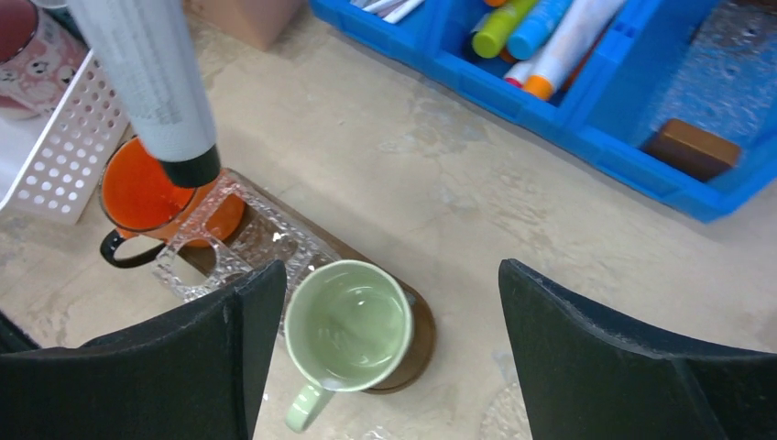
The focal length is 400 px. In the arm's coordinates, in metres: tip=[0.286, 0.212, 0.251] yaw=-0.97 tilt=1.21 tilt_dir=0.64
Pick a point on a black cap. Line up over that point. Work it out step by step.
Black cap: pixel (192, 173)
Going straight down, the gripper lands at: (421, 317)
Offset right in the picture ≈ -0.096 m
Offset up in the picture ≈ 0.050 m
Picture right, in the arm's axes = (cos(yaw), sin(yaw)) = (cos(-0.97), sin(-0.97)) = (0.565, -0.825)
Picture up, in the arm's axes = (-sin(yaw), cos(yaw)) = (0.825, 0.565)
Move = offset right * picture right + offset up * picture up = -0.096 * (0.565, -0.825) + 0.050 * (0.825, 0.565) = (-0.013, 0.107) m
New position = tip + move = (0.286, 0.212) + (-0.013, 0.107) = (0.273, 0.319) m
Length of the move = sqrt((-0.013)^2 + 0.107^2) = 0.108 m
Lined up already (within 0.02 m)? 0.108 >= 0.02, so no
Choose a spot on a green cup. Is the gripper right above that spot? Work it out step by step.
Green cup: pixel (349, 316)
Going straight down, the gripper lands at: (421, 317)
Offset right in the picture ≈ -0.064 m
Offset up in the picture ≈ 0.002 m
Picture right, in the arm's axes = (cos(yaw), sin(yaw)) = (cos(-0.97), sin(-0.97)) = (0.565, -0.825)
Picture up, in the arm's axes = (-sin(yaw), cos(yaw)) = (0.825, 0.565)
Move = offset right * picture right + offset up * picture up = -0.064 * (0.565, -0.825) + 0.002 * (0.825, 0.565) = (-0.035, 0.054) m
New position = tip + move = (0.286, 0.212) + (-0.035, 0.054) = (0.251, 0.266) m
Length of the move = sqrt((-0.035)^2 + 0.054^2) = 0.064 m
Lined up (within 0.02 m)? 0.064 >= 0.02, so no
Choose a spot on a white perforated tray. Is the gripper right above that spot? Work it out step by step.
White perforated tray: pixel (55, 150)
Going straight down, the gripper lands at: (421, 317)
Offset right in the picture ≈ -0.355 m
Offset up in the picture ≈ 0.160 m
Picture right, in the arm's axes = (cos(yaw), sin(yaw)) = (cos(-0.97), sin(-0.97)) = (0.565, -0.825)
Picture up, in the arm's axes = (-sin(yaw), cos(yaw)) = (0.825, 0.565)
Move = offset right * picture right + offset up * picture up = -0.355 * (0.565, -0.825) + 0.160 * (0.825, 0.565) = (-0.069, 0.383) m
New position = tip + move = (0.286, 0.212) + (-0.069, 0.383) = (0.217, 0.595) m
Length of the move = sqrt((-0.069)^2 + 0.383^2) = 0.389 m
Lined up (within 0.02 m)? 0.389 >= 0.02, so no
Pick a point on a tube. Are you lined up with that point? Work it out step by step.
Tube: pixel (543, 86)
Going straight down, the gripper lands at: (421, 317)
Offset right in the picture ≈ 0.121 m
Offset up in the picture ≈ 0.208 m
Picture right, in the arm's axes = (cos(yaw), sin(yaw)) = (cos(-0.97), sin(-0.97)) = (0.565, -0.825)
Picture up, in the arm's axes = (-sin(yaw), cos(yaw)) = (0.825, 0.565)
Move = offset right * picture right + offset up * picture up = 0.121 * (0.565, -0.825) + 0.208 * (0.825, 0.565) = (0.240, 0.018) m
New position = tip + move = (0.286, 0.212) + (0.240, 0.018) = (0.526, 0.230) m
Length of the move = sqrt(0.240^2 + 0.018^2) = 0.241 m
Lined up (within 0.02 m)? 0.241 >= 0.02, so no
